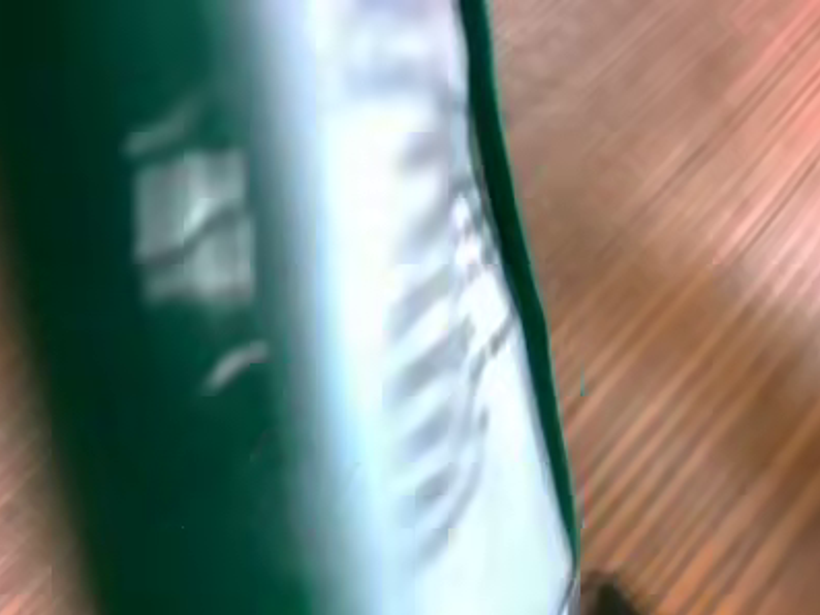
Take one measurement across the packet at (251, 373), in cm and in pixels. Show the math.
Actual size ~ 11.5 cm
Opposite edges: (49, 411), (544, 320)
Apparent size = sqrt((544 - 49)**2 + (411 - 320)**2) = 503 px
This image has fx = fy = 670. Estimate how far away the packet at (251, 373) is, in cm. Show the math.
Distance from the camera = focal length * actual size / apparent size = 670 * 11.5 / 503 = 15.3 cm
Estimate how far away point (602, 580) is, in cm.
19.8
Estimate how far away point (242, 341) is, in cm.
14.9
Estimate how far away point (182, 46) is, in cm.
13.4
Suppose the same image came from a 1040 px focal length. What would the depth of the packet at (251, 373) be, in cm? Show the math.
Distance from the camera = focal length * actual size / apparent size = 1040 * 11.5 / 503 = 23.8 cm
